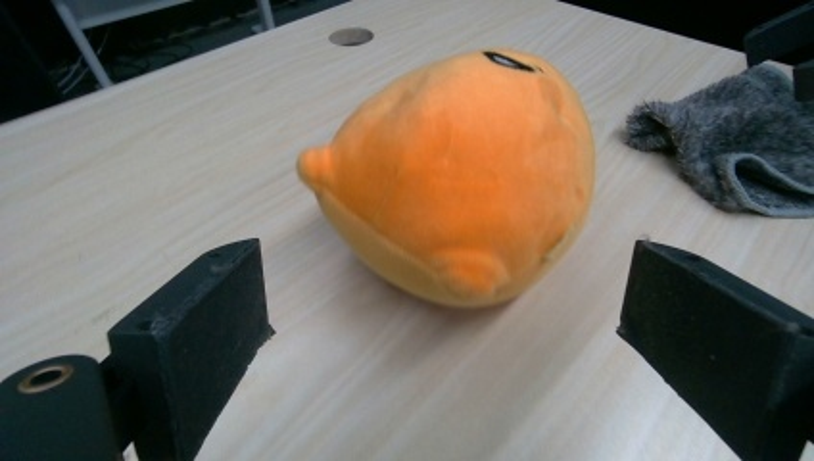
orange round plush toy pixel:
x=461, y=173
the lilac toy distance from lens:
Not visible
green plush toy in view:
No
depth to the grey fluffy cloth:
28.9 cm
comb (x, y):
Not in view
